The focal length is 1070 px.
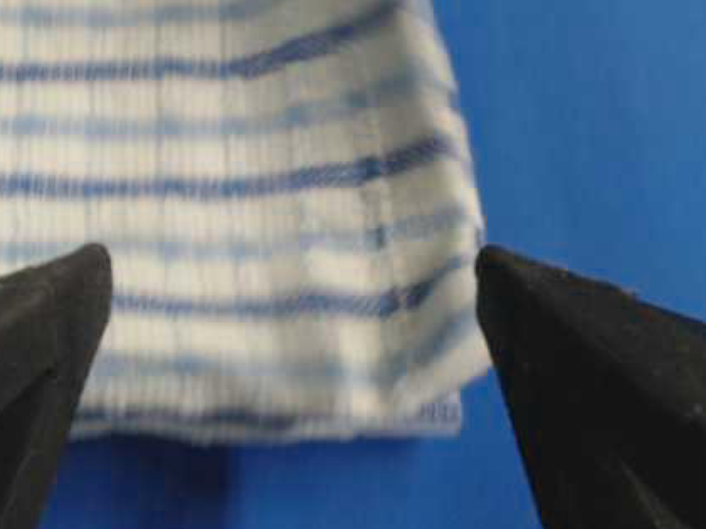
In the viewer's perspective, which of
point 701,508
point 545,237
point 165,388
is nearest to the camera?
point 701,508

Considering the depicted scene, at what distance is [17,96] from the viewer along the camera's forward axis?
20.1 cm

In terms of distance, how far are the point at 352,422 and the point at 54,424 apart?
0.063m

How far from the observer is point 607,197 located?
0.230m

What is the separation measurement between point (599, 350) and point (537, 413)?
0.094 ft

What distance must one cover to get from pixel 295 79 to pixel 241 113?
1.4cm

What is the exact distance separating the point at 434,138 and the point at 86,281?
88 mm

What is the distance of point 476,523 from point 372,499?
2.0 centimetres

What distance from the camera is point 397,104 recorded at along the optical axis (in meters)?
0.217

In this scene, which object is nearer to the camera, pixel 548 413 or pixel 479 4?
pixel 548 413

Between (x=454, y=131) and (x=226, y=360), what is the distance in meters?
0.067

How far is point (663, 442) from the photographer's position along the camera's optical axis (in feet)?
0.327

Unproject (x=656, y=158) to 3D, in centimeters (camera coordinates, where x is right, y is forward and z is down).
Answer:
(6.6, 23.6, -2.3)

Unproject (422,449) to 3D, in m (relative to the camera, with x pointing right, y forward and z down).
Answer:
(0.013, 0.200, 0.034)

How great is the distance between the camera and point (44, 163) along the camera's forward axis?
0.646 ft

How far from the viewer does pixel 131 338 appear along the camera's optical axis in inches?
7.18

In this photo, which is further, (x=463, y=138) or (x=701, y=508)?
(x=463, y=138)

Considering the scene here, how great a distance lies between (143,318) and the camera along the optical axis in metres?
0.185

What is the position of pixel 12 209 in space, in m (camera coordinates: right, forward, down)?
(-0.062, 0.192, -0.010)

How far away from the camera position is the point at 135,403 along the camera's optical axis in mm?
179

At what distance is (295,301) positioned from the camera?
19.6 cm

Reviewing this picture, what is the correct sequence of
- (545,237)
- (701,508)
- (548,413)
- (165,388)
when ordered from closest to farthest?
1. (701,508)
2. (548,413)
3. (165,388)
4. (545,237)

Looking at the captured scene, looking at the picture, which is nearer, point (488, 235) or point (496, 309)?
point (496, 309)
